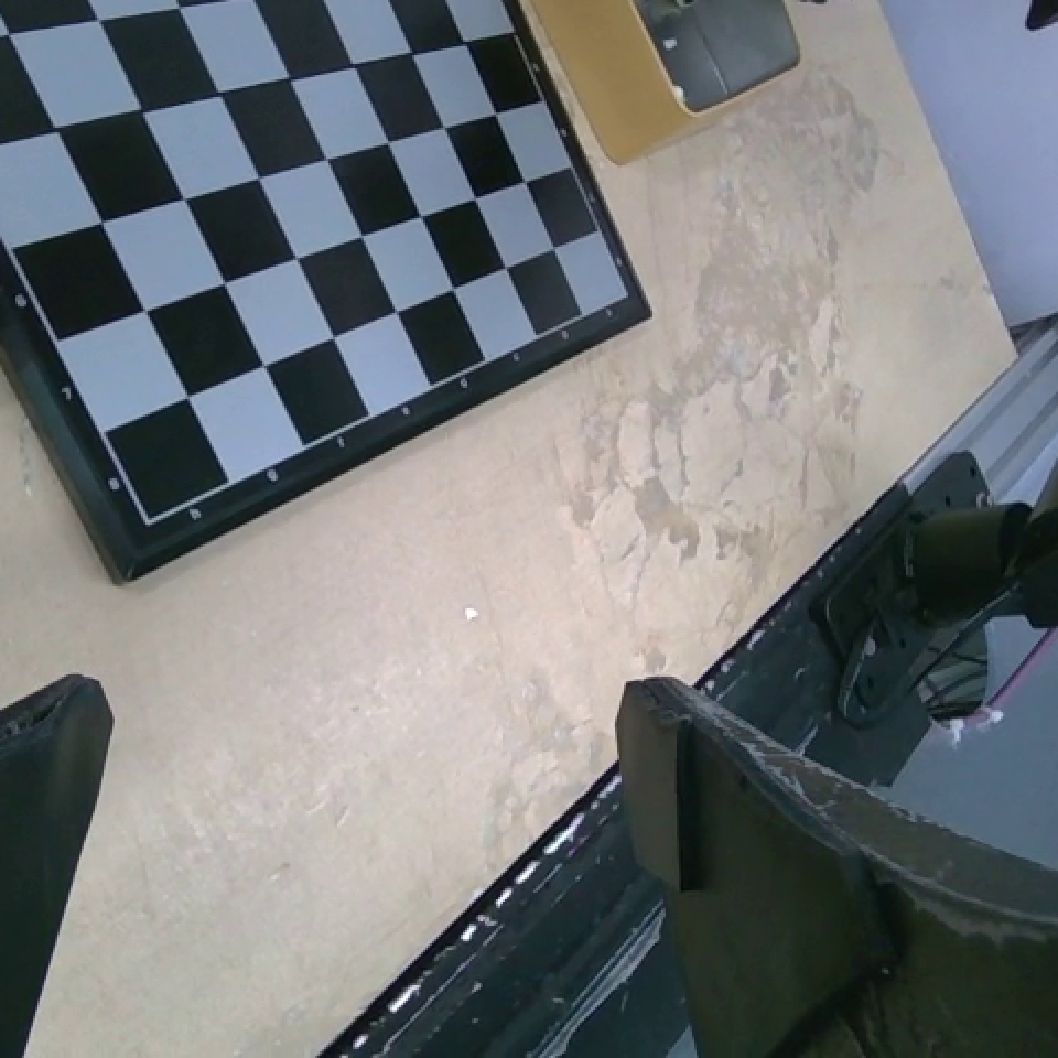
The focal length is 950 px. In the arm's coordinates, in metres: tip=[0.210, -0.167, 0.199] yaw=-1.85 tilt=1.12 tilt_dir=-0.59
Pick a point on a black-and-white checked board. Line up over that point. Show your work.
Black-and-white checked board: at (276, 177)
Going straight down, the gripper lands at: (86, 714)
Error right in the image ~ 0.048 m
Error up in the image ~ 0.195 m
Image right, in the arm's axes = (cos(yaw), sin(yaw)) = (cos(-1.85), sin(-1.85)) = (-0.276, -0.961)
Image up, in the arm's axes = (-sin(yaw), cos(yaw)) = (0.961, -0.276)
Move = error right * image right + error up * image up = 0.048 * (-0.276, -0.961) + 0.195 * (0.961, -0.276) = (0.174, -0.100) m
Goal = tip + move = (0.210, -0.167) + (0.174, -0.100) = (0.384, -0.267) m
Distance to move = sqrt(0.174**2 + (-0.100)**2) = 0.201 m
Lined up already (within 0.02 m)? 0.201 >= 0.02, so no
